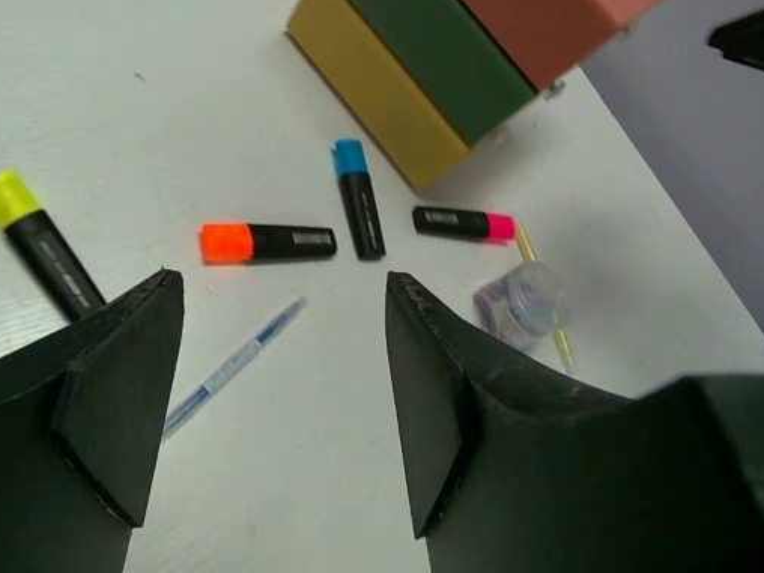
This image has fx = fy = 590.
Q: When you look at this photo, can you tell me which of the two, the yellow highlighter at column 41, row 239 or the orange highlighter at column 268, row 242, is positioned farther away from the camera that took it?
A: The orange highlighter
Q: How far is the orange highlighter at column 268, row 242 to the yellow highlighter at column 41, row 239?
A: Approx. 0.150 metres
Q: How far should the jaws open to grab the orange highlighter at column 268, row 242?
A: Approx. 0.027 metres
